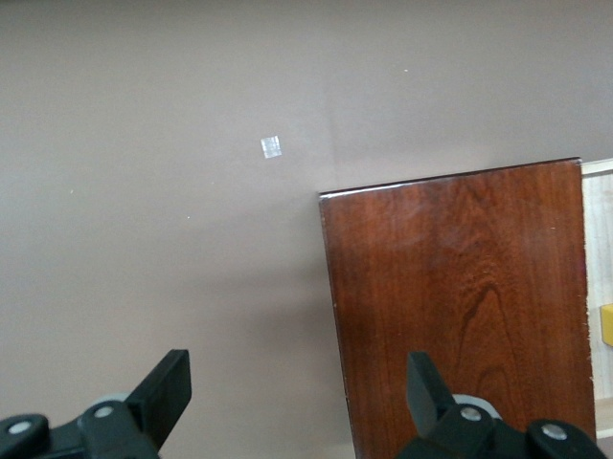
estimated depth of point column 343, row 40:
53.8cm
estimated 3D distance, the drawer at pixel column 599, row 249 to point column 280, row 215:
44.4cm
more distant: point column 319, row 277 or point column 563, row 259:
point column 319, row 277
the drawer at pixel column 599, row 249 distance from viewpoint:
49.6cm
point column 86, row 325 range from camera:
58.7cm
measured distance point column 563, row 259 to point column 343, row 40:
40.7cm
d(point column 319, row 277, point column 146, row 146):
32.9cm
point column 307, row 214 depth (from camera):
56.8cm
